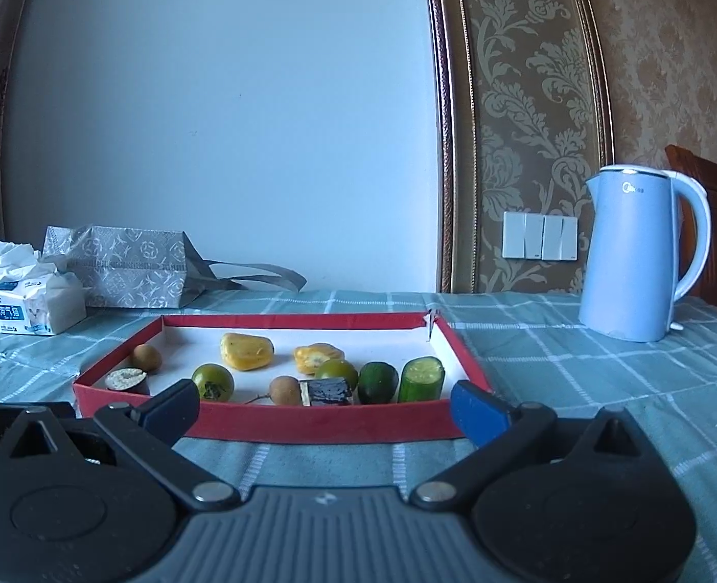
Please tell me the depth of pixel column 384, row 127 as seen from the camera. ~735 millimetres
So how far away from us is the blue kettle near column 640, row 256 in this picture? ~401 millimetres
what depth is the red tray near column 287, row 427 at ~234 millimetres
